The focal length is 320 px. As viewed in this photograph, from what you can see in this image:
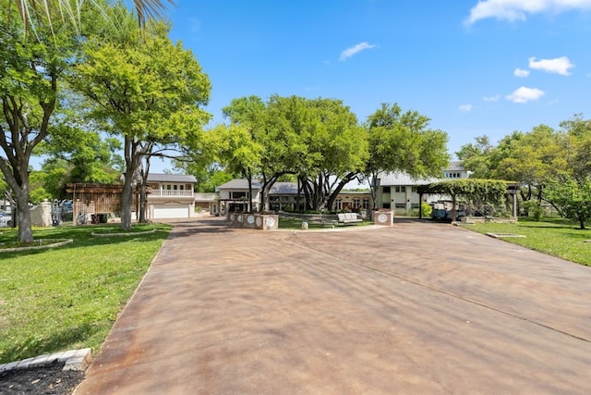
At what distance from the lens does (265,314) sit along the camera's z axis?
504 cm

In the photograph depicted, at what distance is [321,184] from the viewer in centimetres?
3045

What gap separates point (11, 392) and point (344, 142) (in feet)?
62.3

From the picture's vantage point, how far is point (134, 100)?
13.2 metres

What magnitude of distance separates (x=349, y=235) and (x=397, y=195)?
97.0ft

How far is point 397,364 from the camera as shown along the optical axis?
3.52 m

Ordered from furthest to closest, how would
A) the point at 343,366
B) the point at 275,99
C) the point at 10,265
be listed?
the point at 275,99 → the point at 10,265 → the point at 343,366

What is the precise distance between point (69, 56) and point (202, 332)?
13.1 meters

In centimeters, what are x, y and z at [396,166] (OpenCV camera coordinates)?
(843, -254, 2627)

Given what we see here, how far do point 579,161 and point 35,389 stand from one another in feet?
133

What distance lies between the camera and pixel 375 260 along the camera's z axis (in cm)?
940

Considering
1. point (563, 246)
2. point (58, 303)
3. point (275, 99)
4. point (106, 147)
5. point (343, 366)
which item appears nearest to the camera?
point (343, 366)

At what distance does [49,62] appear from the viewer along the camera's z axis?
1123 cm

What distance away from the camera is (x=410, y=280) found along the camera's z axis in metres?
7.08

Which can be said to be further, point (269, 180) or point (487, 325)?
point (269, 180)

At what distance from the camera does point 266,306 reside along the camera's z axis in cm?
539

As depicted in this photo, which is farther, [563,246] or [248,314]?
[563,246]

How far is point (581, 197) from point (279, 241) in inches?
763

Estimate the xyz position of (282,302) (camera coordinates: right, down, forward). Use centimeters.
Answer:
(-24, 186, 557)

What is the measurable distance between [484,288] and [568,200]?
19.2m

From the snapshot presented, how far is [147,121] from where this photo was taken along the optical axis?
1341cm

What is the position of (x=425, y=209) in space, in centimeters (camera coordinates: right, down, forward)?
(1471, 136, 3572)

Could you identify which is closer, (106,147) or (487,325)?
(487,325)
